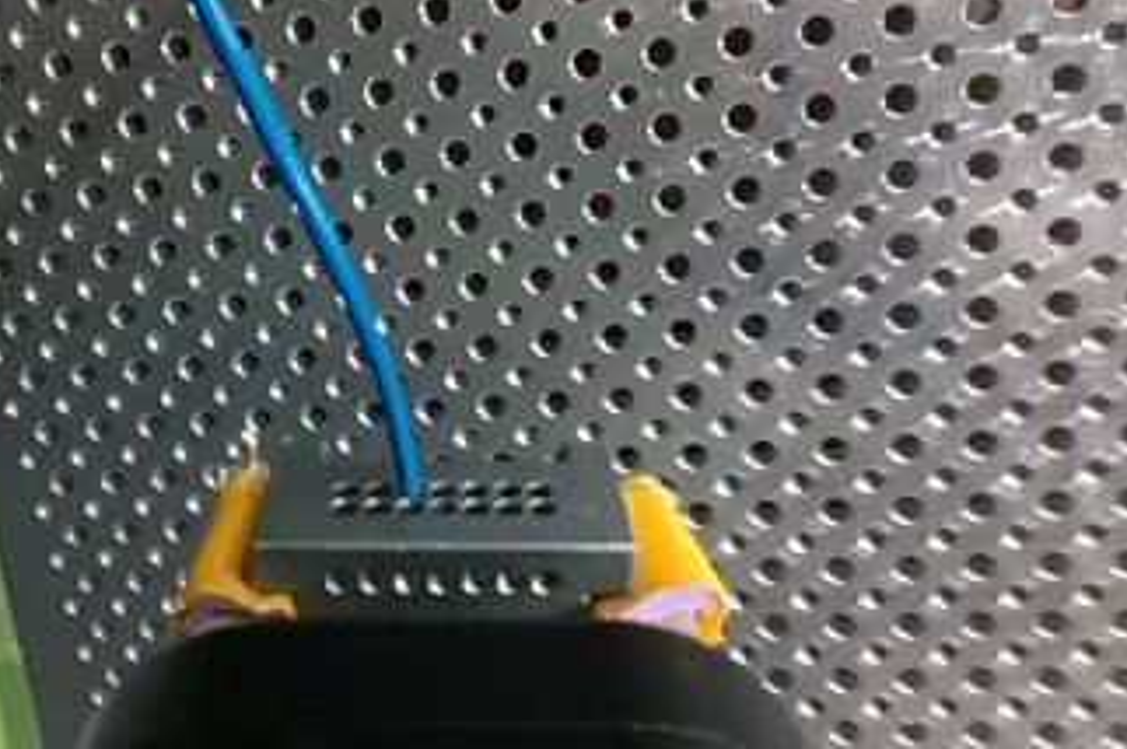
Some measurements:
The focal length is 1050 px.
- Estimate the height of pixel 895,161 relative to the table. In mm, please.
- 0 millimetres
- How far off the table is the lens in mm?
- 306 millimetres
